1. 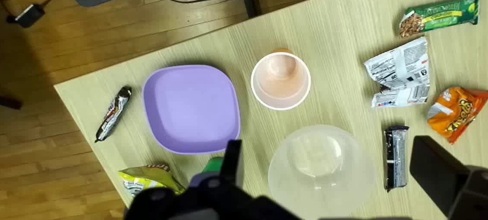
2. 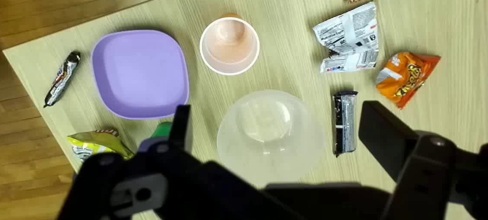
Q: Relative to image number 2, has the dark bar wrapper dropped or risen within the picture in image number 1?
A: dropped
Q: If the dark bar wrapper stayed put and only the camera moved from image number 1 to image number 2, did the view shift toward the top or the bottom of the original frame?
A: the bottom
